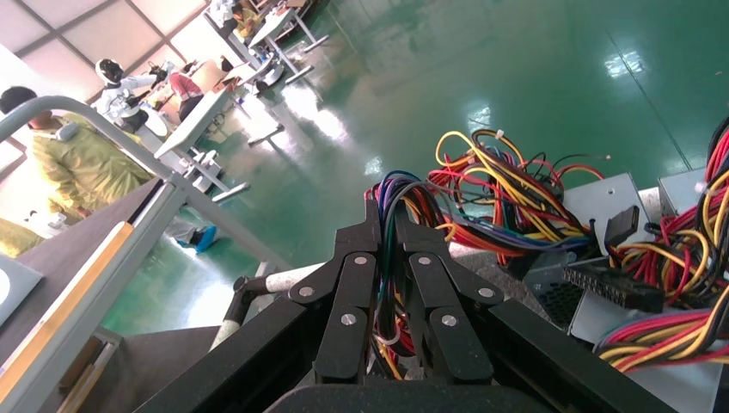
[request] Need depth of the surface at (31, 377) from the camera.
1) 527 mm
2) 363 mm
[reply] 1
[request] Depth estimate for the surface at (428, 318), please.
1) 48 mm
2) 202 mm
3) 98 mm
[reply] 3
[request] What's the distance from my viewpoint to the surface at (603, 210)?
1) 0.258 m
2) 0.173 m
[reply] 1
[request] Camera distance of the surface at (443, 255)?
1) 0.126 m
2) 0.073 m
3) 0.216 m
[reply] 1
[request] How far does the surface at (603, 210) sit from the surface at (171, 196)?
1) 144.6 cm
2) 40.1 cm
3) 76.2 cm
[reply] 3
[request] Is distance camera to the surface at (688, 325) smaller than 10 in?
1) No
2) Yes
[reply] 2
